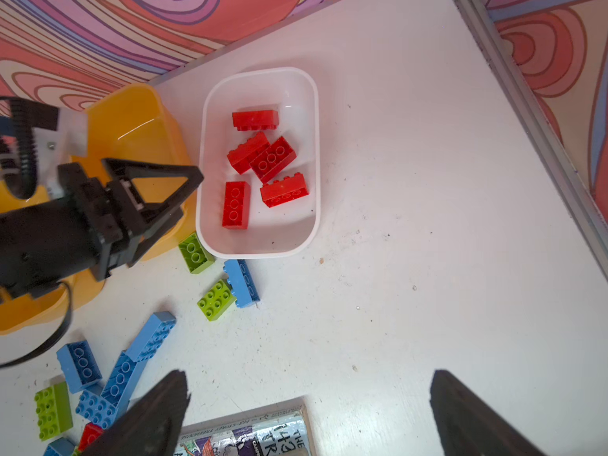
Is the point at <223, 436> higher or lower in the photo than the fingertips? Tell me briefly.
The point at <223, 436> is lower in the photo.
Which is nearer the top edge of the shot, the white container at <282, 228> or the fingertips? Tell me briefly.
The white container at <282, 228> is closer to the top edge than the fingertips.
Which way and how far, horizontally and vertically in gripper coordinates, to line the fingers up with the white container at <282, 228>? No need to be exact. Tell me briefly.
Go 3 centimetres left and 8 centimetres down.
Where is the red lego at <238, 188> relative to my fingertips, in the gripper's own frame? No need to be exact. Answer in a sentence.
Move the gripper 9 centimetres left, 3 centimetres down and 31 centimetres forward.
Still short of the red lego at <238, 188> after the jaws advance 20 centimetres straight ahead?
Yes
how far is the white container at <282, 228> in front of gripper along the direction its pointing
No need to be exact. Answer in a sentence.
The approach-axis offset between the TCP and the white container at <282, 228> is 29 centimetres.
